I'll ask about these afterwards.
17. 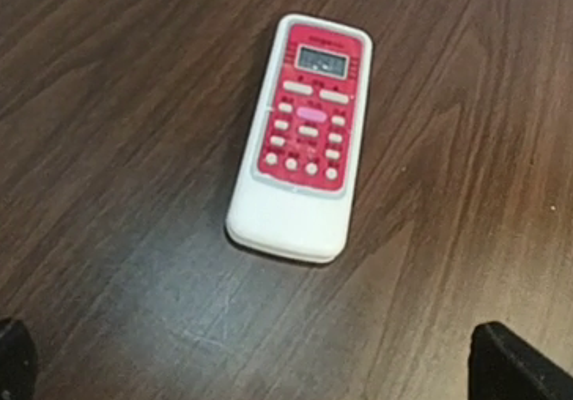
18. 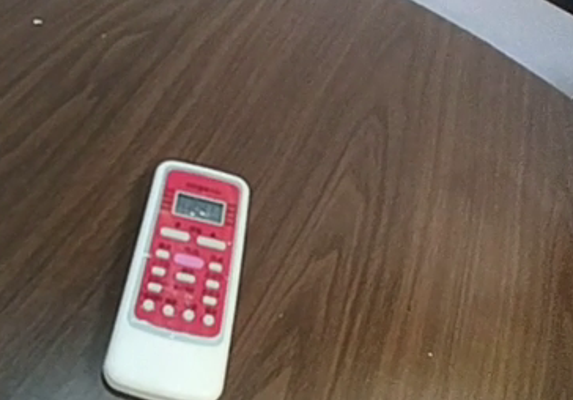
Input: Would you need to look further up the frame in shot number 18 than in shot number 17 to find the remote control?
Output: no
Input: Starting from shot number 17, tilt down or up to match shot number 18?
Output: up
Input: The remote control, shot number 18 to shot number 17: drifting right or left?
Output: right
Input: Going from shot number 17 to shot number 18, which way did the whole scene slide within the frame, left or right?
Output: left
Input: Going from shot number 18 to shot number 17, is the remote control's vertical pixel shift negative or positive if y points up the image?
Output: positive
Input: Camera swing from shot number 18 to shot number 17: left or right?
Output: left
